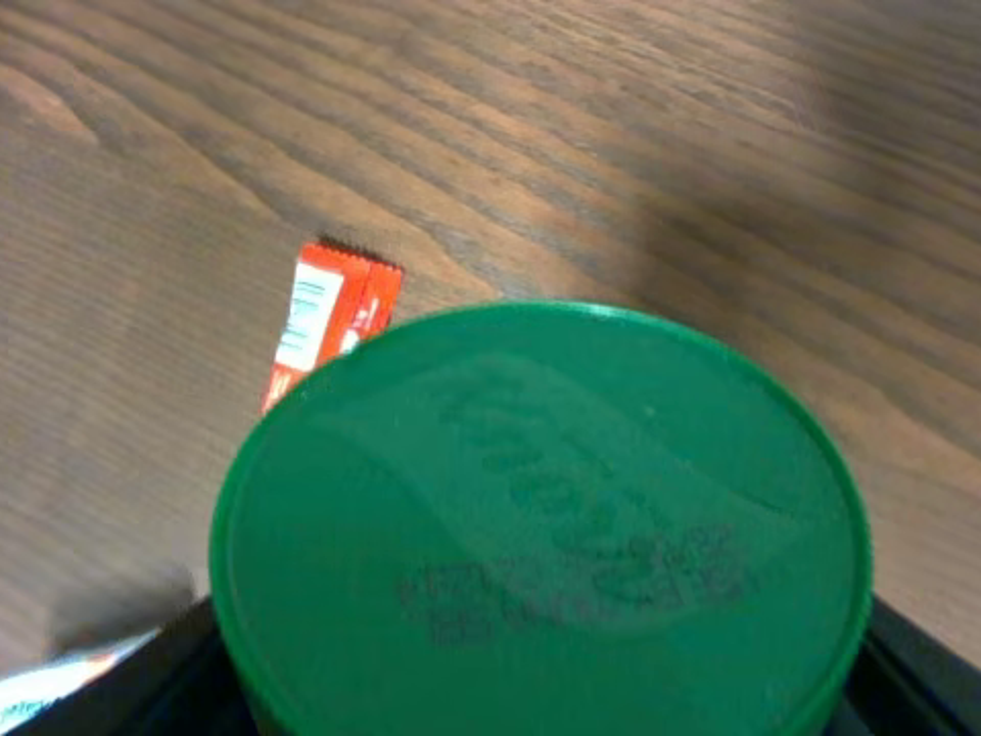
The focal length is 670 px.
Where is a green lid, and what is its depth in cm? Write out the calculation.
Location: (538, 544)
Endpoints: (215, 519), (863, 519)
Span in the image = 863 - 215 = 648 px
True span: about 7.2 cm
Distance from the camera = focal length * true span / span in the image = 670 * 7.2 / 648 = 7.4 cm
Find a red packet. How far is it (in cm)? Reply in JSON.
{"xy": [348, 285], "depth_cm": 21.7}
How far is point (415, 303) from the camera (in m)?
0.221
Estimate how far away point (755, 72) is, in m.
0.214
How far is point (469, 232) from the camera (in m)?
0.221
